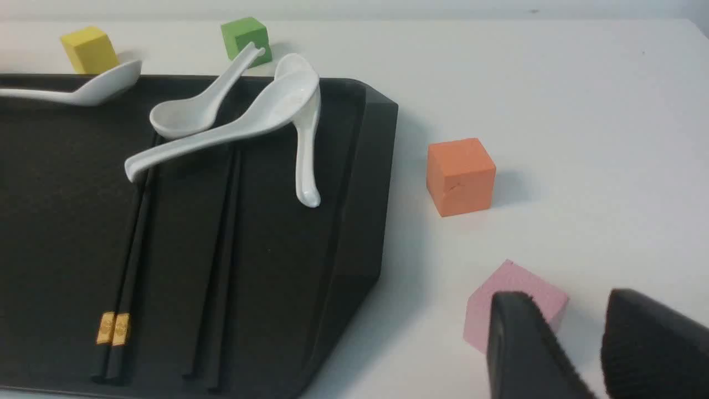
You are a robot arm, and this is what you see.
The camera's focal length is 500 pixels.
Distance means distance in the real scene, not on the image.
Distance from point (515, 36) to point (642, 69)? About 0.122 m, straight-line.
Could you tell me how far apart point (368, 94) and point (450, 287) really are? approx 0.194 m
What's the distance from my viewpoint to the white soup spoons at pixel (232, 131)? Approximately 0.376 m.
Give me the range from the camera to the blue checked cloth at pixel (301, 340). There isn't a blue checked cloth in this view.
